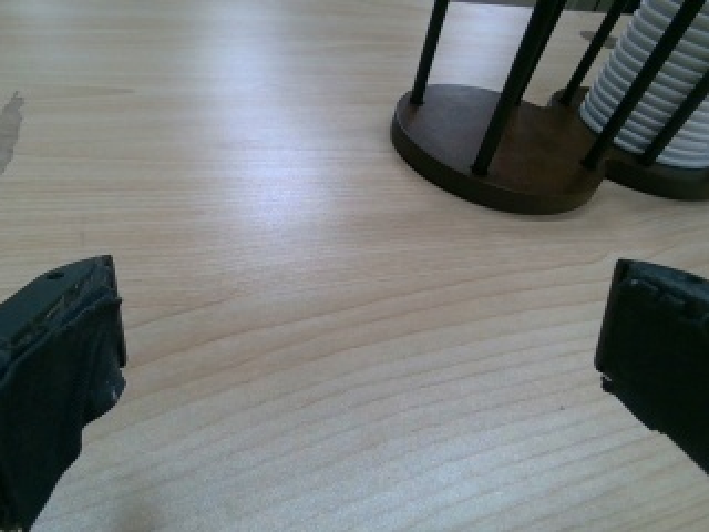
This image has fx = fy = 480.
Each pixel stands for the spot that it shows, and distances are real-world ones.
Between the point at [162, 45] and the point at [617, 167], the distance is 26.4 centimeters.
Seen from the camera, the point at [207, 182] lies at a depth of 19.2 centimeters.
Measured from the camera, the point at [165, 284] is 15.0 centimeters away.
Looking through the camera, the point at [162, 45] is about 27.8 centimeters away.
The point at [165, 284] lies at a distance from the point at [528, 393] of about 11.8 centimeters.
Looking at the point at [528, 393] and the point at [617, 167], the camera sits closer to the point at [528, 393].
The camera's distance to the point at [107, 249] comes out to 15.5 centimeters.
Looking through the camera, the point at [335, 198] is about 20.3 centimeters away.
